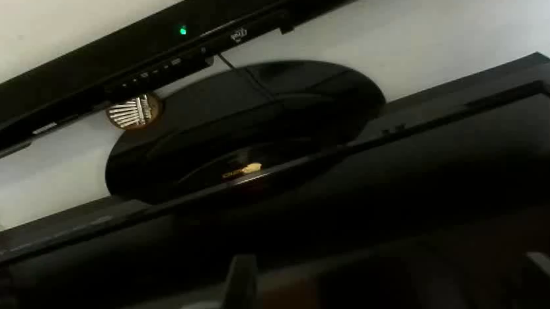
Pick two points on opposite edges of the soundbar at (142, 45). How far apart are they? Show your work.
Actual size: about 7.7 cm
Edges: (133, 23), (160, 86)
Apparent size = sqrt((160 - 133)^2 + (86 - 23)^2) = 69 px
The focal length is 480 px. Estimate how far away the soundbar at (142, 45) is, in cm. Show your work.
Distance = focal length * actual size / apparent size = 480 * 7.7 / 69 = 53.6 cm
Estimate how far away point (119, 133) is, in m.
0.67
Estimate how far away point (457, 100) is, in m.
0.56
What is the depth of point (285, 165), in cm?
57.0
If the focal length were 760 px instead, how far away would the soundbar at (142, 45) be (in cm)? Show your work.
Distance = focal length * actual size / apparent size = 760 * 7.7 / 69 = 84.8 cm
